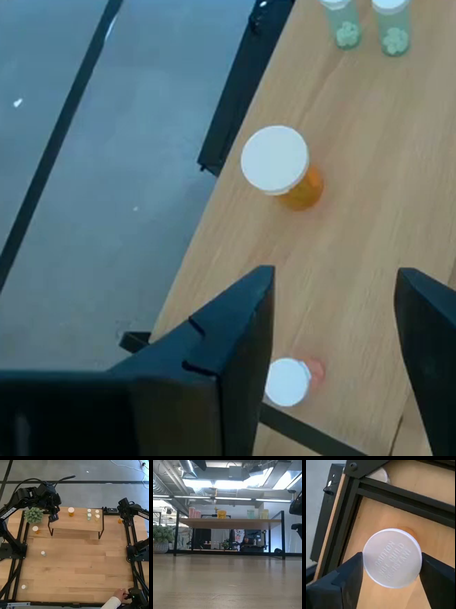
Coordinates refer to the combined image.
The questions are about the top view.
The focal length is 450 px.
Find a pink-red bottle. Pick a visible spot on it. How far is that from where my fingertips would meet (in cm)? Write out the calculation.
Where the fingertips would meet: pixel (337, 289), depth ≈ 11.0 cm
Pink-red bottle: pixel (292, 381), depth ≈ 26.1 cm
Forward = object depth − fingertip depth = 26.1 − 11.0 = 15.1 cm
Right of the fingertips ≈ -1.2 cm
Down from the fingertips ≈ 8.1 cm
Distance = √(forward² + right² + down²) = √(15.1² + (-1.2)² + 8.1²) = 17.2 cm
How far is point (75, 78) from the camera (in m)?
1.645
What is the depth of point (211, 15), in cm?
157.0
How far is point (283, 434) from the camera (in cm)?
30.7
